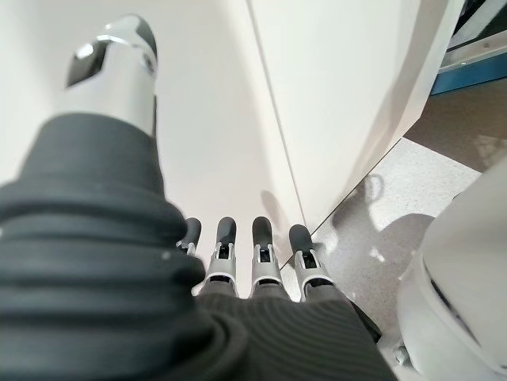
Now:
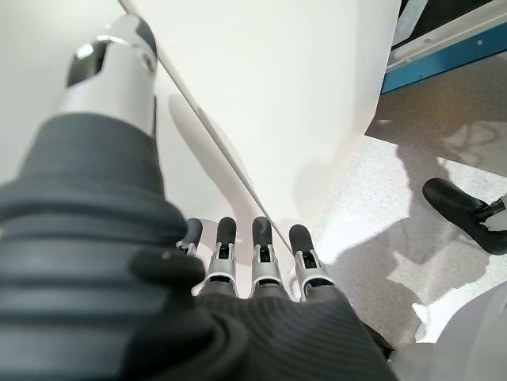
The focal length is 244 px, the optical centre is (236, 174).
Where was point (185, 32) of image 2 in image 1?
out of view
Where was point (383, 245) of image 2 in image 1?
[399, 245]
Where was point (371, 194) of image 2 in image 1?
[398, 195]
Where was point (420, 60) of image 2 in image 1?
[475, 65]
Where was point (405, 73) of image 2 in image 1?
[458, 76]
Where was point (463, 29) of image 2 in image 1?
out of view
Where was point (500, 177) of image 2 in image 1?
out of view
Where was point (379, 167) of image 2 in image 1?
[413, 171]
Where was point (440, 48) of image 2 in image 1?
[498, 54]
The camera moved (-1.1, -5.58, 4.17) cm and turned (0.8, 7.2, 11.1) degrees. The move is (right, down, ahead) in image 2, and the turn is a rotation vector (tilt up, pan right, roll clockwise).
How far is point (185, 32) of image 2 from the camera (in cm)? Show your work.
Match in image 1: out of view, so can't triangulate
Depth by eye: about 11.8 cm
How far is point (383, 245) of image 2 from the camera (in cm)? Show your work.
Match in image 1: (399, 245)
Lens distortion: small
Without the rotation = (399, 245) rotated by (-0.8, -7.2, -11.1) degrees = (368, 216)
Shift in y = 216 - 245 = -29 px
Pixels from centre = 216 - 174 = 42 px
Depth = (focal length * move down - pixels from centre * move ahead) / shift = (244 * (-5.58) - 42 * 4.17) / (-29) = (-1361.52 - 175.14) / (-29) = -1536.66 / (-29) = 53.0 cm
